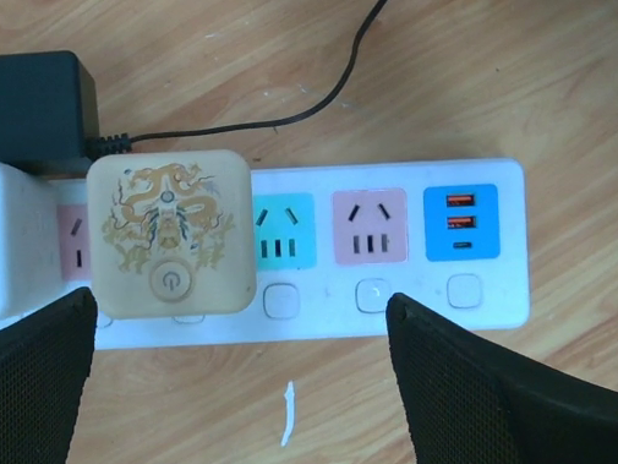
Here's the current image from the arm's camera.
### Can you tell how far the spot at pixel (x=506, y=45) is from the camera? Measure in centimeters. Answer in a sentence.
From the lens, the spot at pixel (x=506, y=45) is about 28.4 centimeters away.

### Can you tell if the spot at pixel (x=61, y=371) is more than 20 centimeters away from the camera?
No.

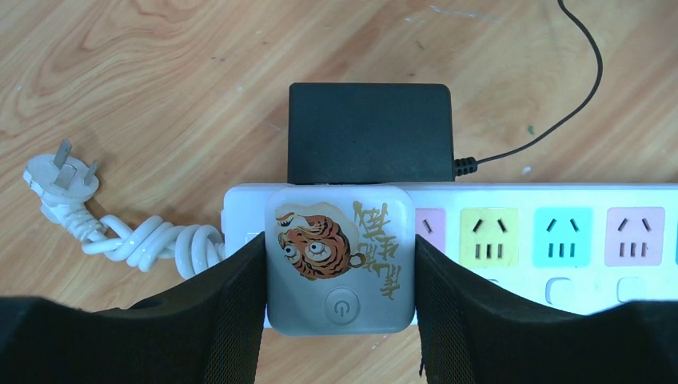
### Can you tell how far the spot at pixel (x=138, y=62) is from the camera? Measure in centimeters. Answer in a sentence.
From the lens, the spot at pixel (x=138, y=62) is about 20.5 centimeters away.

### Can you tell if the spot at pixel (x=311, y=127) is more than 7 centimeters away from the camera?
Yes.

